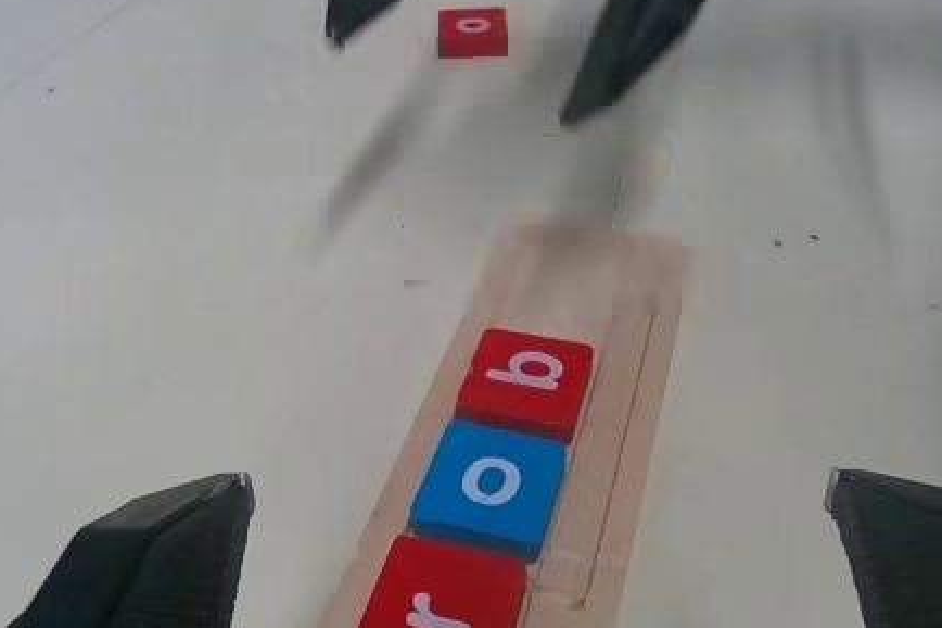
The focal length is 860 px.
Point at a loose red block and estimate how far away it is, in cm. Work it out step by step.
Position in the image: (474, 29)
Opposite edges: (439, 33), (506, 33)
Size in the image = 506 − 439 = 67 px
Real size ≈ 2.9 cm
Distance = focal length × real size ÷ size in the image = 860 × 2.9 ÷ 67 = 37.2 cm
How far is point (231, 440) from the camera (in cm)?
22.6
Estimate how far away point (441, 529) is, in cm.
19.3
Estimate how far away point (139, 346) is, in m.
0.251
